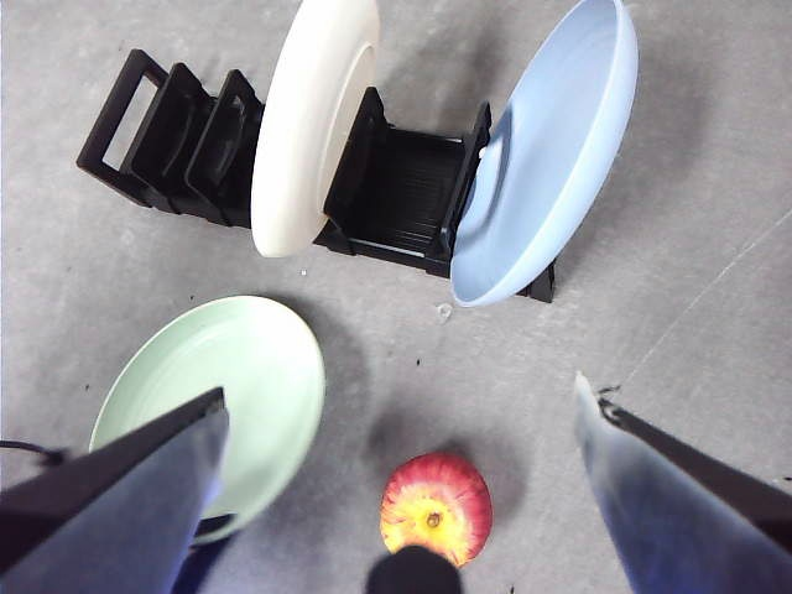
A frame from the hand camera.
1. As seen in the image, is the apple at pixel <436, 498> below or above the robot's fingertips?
The apple at pixel <436, 498> appears below the robot's fingertips in the image.
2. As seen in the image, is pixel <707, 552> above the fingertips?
No.
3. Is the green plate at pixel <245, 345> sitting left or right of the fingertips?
Confirmed: left.
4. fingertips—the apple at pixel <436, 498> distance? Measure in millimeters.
Around 223 millimeters, I'd say.
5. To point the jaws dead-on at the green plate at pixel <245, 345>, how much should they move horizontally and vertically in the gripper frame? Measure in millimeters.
Move the gripper 133 millimeters left and 135 millimeters down.
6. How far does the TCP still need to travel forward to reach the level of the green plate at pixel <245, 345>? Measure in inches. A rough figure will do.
12 inches from the fingertips.
